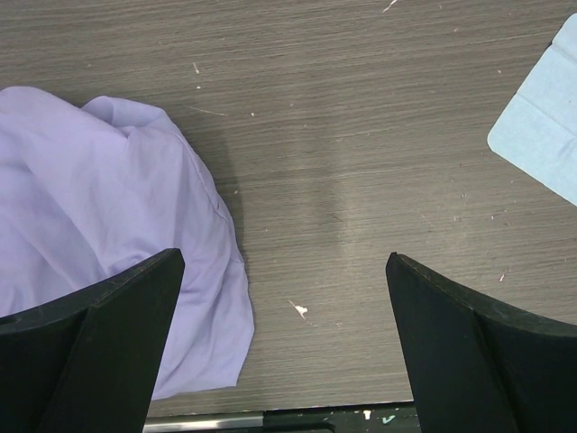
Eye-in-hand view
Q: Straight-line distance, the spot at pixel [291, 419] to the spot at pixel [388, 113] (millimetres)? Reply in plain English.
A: I get 307 mm.
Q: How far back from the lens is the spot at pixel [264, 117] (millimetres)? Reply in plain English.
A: Its depth is about 324 mm.
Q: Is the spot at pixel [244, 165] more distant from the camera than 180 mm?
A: yes
